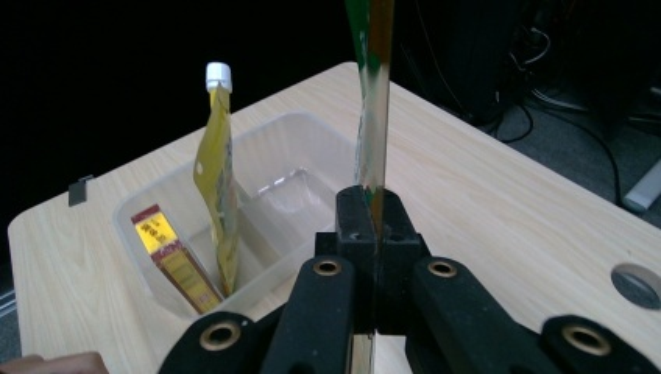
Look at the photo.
Which one's nearer, the spot at (468,190) or the spot at (655,139)?
Answer: The spot at (468,190)
closer to camera: the spot at (501,250) or the spot at (613,114)?
Answer: The spot at (501,250)
distance camera the spot at (441,170)
Roughly is fine. Don't use digits.
Answer: Forty-five centimetres
Give me the range from the camera to the spot at (632,33). Roughly is fine. Don't use digits.
Answer: One hundred twenty-seven centimetres
From the camera's point of view, is the spot at (509,137) more than 100 centimetres away? (Y/N)
Answer: Y
